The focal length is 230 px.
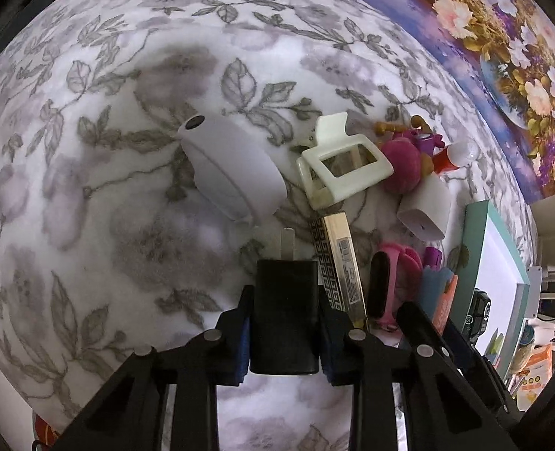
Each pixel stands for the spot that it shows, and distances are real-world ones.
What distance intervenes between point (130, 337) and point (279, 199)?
11.5cm

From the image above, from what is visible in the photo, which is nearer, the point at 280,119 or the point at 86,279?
the point at 86,279

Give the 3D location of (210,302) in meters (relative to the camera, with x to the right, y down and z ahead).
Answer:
(-0.037, 0.042, 0.118)

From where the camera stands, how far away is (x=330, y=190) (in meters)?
0.113

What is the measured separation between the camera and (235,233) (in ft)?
0.414

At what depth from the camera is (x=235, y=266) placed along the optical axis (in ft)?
0.407

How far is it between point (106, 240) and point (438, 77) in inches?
16.61

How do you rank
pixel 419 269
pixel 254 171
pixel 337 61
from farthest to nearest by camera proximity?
pixel 337 61
pixel 419 269
pixel 254 171

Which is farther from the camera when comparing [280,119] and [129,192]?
[280,119]

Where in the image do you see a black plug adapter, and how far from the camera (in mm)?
[285, 313], 91 mm

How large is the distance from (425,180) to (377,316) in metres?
0.103

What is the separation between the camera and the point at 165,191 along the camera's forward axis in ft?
0.388

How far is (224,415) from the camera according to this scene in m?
0.107

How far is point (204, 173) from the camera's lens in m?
0.112

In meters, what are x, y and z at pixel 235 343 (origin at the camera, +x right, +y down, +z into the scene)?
(-0.015, 0.043, 0.075)

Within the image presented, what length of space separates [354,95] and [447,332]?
20.3 cm

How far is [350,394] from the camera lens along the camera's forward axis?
132 millimetres

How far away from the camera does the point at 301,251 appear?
5.32 inches
